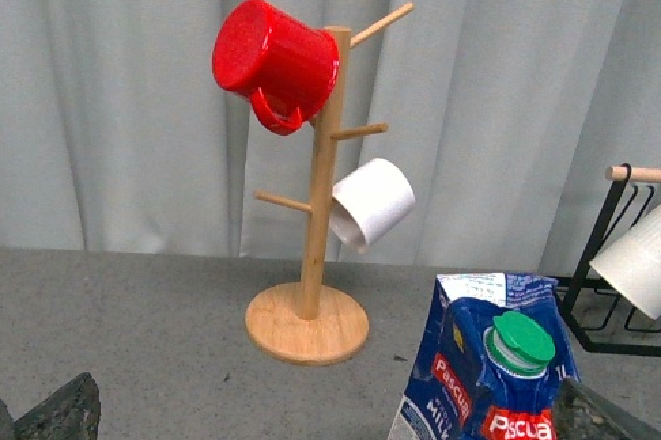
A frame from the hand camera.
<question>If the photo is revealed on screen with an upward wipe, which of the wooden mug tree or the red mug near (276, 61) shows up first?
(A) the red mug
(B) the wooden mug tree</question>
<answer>(B)</answer>
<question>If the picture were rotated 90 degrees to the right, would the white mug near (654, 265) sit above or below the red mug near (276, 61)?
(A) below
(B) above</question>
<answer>(A)</answer>
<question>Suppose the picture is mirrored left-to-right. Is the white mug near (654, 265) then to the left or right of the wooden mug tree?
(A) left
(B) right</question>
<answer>(A)</answer>
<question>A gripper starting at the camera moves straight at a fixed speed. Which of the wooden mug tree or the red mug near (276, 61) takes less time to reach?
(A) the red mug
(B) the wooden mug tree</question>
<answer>(A)</answer>
